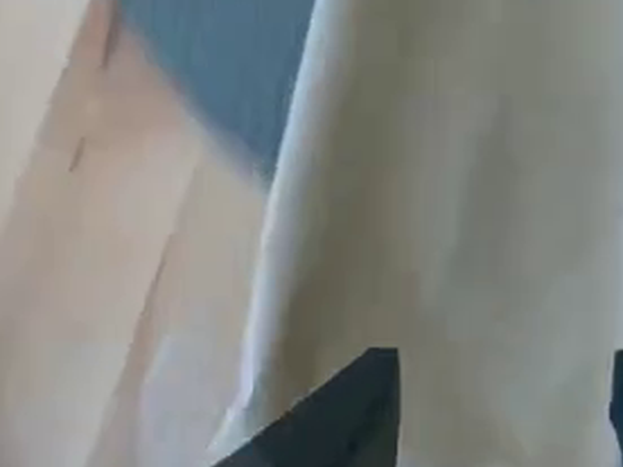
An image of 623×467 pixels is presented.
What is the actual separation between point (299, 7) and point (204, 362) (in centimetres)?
10.1

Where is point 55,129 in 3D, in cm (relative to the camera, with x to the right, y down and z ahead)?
(-6.9, -2.8, 21.6)

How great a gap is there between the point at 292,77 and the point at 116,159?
0.175 ft

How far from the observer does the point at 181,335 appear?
0.205 meters

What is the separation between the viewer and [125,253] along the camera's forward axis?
21.0 cm

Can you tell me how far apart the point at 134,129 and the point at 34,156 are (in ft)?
0.092

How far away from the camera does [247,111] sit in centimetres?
20.7

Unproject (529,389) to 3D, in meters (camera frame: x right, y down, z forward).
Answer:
(0.058, 0.041, 0.186)

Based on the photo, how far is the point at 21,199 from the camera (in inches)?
8.49

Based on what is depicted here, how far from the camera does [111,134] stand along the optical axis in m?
0.214

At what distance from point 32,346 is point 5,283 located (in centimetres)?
1.9

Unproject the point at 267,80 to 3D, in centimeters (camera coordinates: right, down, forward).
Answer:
(-1.1, -4.2, 20.6)

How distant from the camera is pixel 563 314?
0.611 ft

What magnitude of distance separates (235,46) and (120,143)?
0.041 metres

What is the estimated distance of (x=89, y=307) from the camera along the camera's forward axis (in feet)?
0.688

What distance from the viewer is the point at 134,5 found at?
216mm

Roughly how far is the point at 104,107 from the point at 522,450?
5.79 inches

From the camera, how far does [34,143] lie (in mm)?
217
